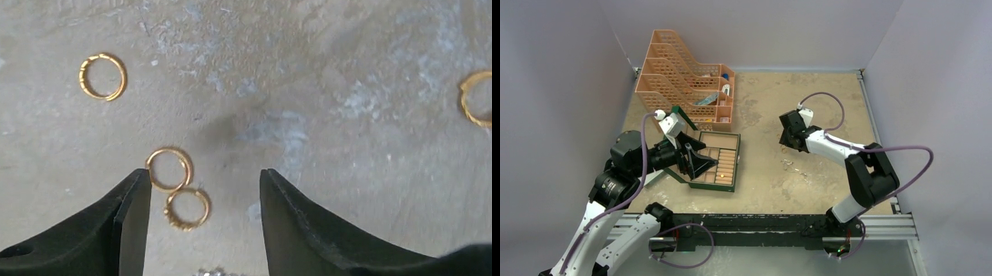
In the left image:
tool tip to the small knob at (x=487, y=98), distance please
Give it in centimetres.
12.4
